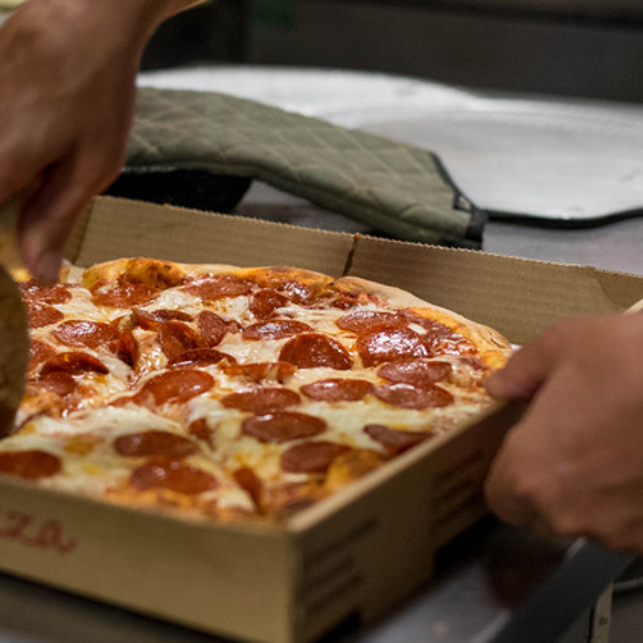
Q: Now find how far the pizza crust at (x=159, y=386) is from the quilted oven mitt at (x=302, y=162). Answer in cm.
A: 37.2 cm
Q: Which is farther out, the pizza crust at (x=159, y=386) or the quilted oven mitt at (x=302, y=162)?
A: the quilted oven mitt
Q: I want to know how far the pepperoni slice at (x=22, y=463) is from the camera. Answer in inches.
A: 31.3 in
